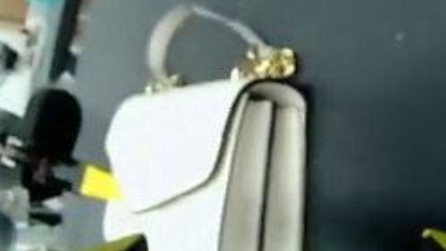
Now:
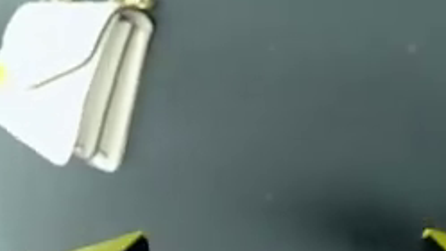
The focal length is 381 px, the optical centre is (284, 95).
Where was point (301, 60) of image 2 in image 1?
out of view
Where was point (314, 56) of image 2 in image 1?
out of view
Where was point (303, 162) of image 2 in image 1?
out of view
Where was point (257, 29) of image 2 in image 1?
[391, 8]
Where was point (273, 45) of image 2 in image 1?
[419, 21]
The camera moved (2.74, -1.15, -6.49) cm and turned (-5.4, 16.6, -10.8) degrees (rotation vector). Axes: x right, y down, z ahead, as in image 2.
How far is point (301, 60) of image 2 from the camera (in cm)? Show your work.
Same point in image 1: out of view, so can't triangulate
Depth ≈ 23.2 cm
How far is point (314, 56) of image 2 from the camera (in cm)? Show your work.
Same point in image 1: out of view, so can't triangulate
Depth ≈ 22.8 cm
